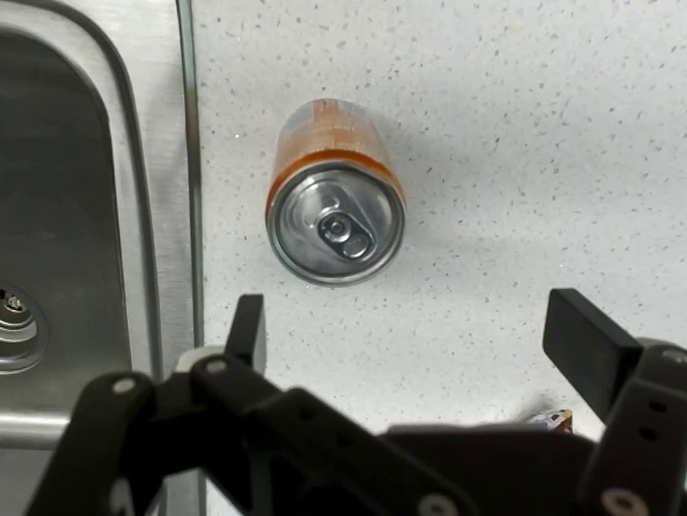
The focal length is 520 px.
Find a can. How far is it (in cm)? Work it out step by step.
Location: (335, 210)
Endpoints: (271, 181), (405, 206)
Apparent span = sqrt((405 - 271)**2 + (206 - 181)**2) = 136 px
Actual span ~ 5.2 cm
Distance from the camera = focal length * actual span / apparent span = 520 * 5.2 / 136 = 19.9 cm
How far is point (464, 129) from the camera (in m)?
0.29
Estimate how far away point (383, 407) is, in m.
0.39
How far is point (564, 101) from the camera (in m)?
0.28
